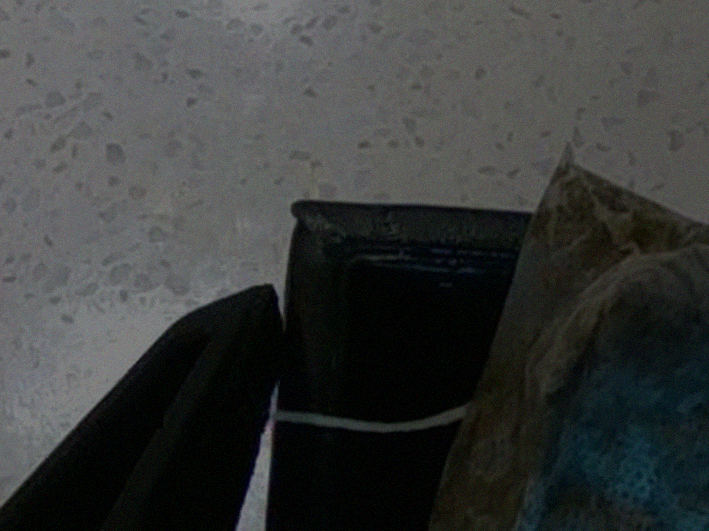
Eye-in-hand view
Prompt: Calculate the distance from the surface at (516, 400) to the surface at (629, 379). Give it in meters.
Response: Approximately 0.011 meters.

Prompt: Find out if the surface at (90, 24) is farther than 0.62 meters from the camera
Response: No.

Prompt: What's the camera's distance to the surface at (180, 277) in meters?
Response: Approximately 0.237 meters.

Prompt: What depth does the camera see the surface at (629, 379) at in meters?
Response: Approximately 0.100 meters.

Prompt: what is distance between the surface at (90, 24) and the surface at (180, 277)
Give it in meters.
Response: Approximately 0.059 meters.

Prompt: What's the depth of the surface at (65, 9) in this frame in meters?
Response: Approximately 0.261 meters.

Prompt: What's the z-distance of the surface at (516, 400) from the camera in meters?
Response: Approximately 0.105 meters.

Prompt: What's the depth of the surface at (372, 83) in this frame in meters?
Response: Approximately 0.247 meters.

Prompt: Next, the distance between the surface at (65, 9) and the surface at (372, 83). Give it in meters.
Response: Approximately 0.064 meters.

